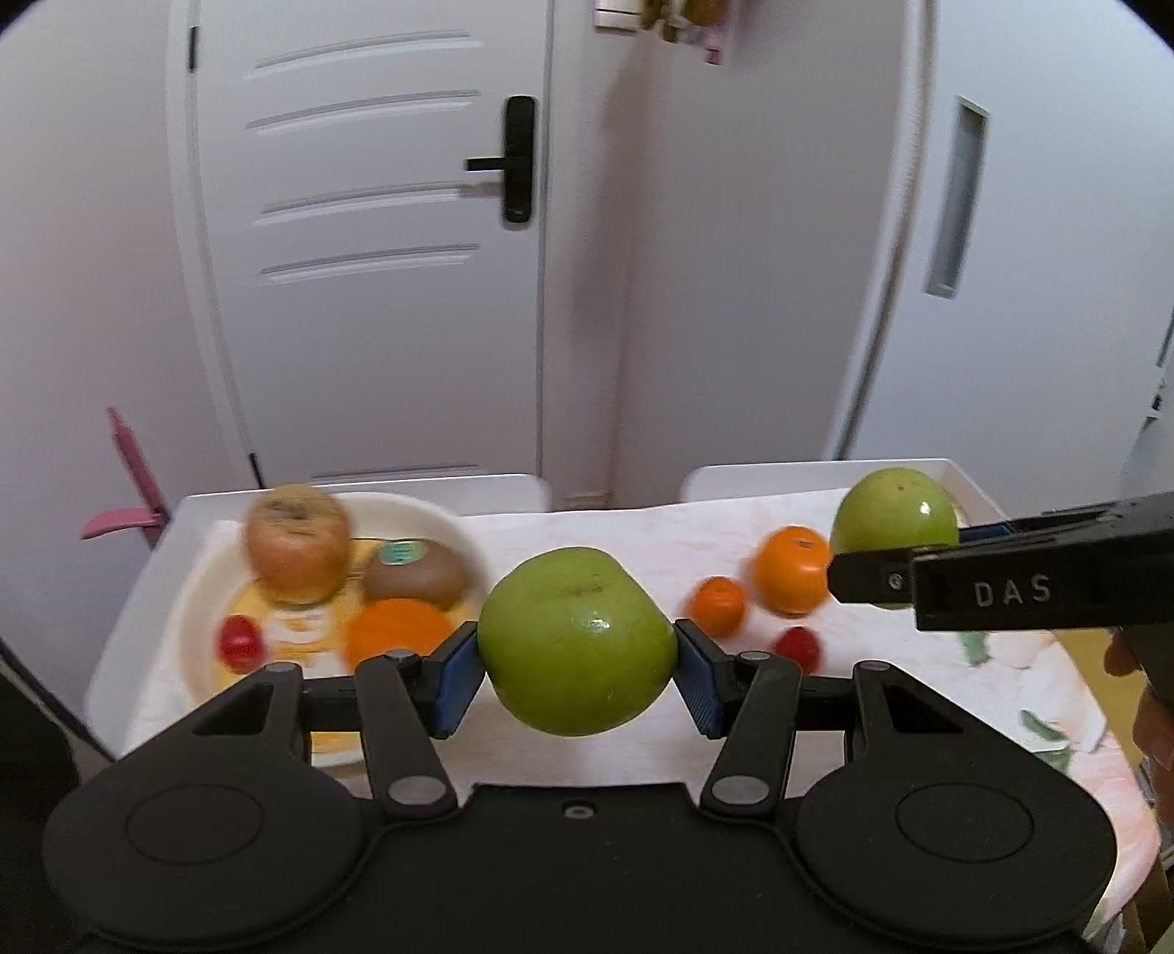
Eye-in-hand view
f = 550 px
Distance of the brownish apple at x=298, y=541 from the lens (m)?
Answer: Estimated at 0.271 m.
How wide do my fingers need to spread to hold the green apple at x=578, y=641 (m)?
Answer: The green apple at x=578, y=641: about 0.045 m.
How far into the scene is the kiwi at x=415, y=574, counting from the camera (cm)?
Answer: Its depth is about 28.9 cm.
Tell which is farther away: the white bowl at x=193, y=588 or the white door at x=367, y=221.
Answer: The white door is further away.
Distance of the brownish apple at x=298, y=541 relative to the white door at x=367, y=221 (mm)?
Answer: ~972 mm
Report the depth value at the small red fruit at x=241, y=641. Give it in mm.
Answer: Around 251 mm.
